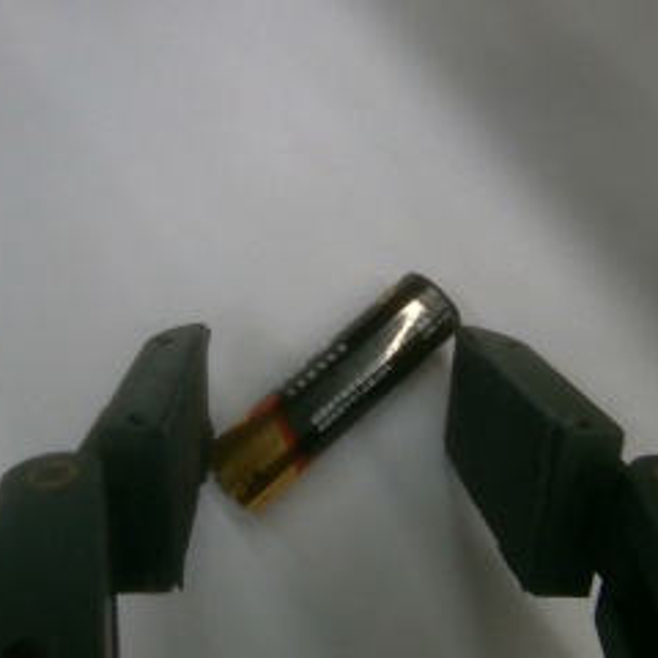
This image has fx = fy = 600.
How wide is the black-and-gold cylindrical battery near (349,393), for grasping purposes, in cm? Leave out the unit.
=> 1.2
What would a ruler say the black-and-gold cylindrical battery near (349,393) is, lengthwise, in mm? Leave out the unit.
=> 51
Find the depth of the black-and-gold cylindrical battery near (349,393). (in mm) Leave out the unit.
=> 99
